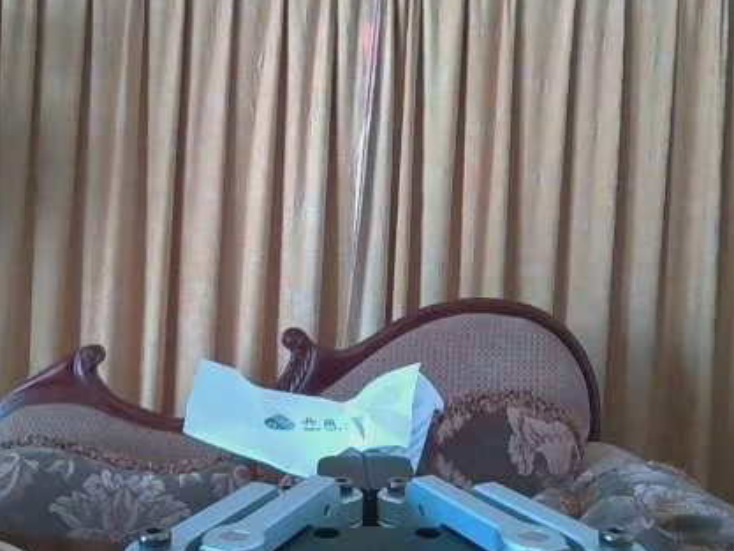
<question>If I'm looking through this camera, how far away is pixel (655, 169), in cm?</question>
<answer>241.2 cm</answer>
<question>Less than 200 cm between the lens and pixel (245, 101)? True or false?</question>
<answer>false</answer>
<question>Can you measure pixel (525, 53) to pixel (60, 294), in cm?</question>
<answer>183.1 cm</answer>
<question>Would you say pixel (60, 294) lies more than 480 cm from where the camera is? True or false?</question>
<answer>false</answer>
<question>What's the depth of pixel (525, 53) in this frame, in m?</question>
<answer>2.445 m</answer>
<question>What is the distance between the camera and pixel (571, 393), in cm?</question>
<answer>176.7 cm</answer>
